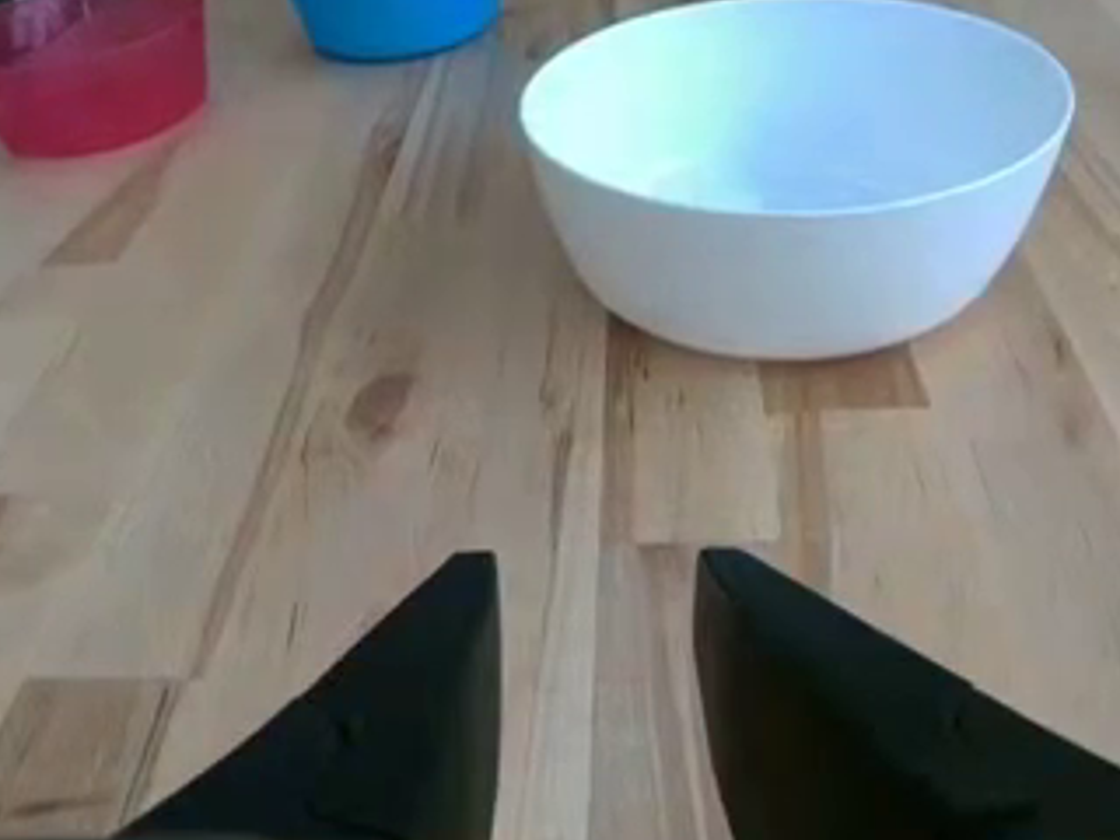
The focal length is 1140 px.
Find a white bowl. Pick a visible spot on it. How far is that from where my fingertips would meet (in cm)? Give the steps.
Where the fingertips would meet: at (608, 590), depth: about 10.9 cm
White bowl: at (803, 162), depth: about 39.8 cm
Forward = object depth - fingertip depth = 39.8 - 10.9 = 28.9 cm
Right of the fingertips: about 9.6 cm
Down from the fingertips: about -10.1 cm
Straight-line distance = sqrt(forward^2 + right^2 + down^2) = sqrt(28.9^2 + 9.6^2 + (-10.1)^2) = 32.1 cm
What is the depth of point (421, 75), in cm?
53.8
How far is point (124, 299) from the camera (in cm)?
40.2
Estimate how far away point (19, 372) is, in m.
0.37
